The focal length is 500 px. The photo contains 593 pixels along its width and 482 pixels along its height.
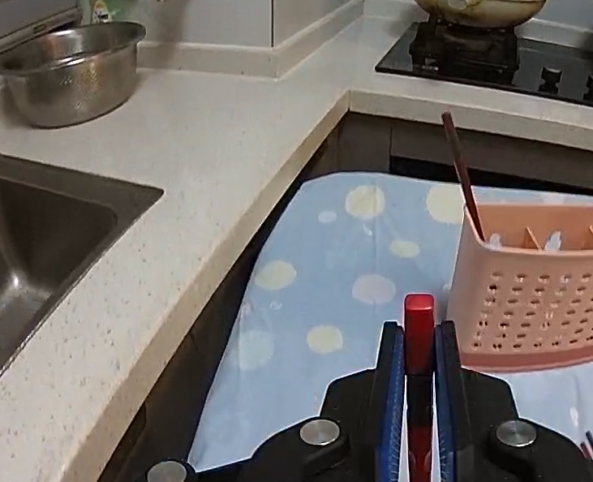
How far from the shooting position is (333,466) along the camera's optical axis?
73 mm

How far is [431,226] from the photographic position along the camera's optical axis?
58.8cm

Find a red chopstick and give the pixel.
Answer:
(419, 458)

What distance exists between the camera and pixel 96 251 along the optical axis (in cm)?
48.7

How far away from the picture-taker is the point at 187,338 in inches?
18.85

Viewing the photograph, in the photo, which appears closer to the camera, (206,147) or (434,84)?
(206,147)

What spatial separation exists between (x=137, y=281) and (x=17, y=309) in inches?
14.83

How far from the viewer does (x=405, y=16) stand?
1233 mm

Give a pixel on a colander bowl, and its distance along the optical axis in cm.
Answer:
(73, 73), 68.2 cm

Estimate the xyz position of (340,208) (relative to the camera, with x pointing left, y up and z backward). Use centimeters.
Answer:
(-5.5, 4.1, -62.6)

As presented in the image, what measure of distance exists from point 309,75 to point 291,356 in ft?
1.909

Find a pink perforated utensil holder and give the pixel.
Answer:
(543, 296)

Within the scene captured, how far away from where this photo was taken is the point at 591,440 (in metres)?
0.342

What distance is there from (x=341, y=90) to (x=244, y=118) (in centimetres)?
19.0

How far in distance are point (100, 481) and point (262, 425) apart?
144 millimetres

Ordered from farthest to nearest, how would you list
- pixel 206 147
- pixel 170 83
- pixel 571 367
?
pixel 170 83 → pixel 206 147 → pixel 571 367

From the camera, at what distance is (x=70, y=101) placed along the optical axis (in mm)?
713

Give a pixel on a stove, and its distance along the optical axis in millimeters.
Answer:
(564, 77), 871 millimeters

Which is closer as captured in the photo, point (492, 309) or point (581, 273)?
point (581, 273)

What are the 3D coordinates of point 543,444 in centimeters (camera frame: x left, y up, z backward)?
(-3.5, -3.1, -6.3)

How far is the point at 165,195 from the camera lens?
1.844 feet
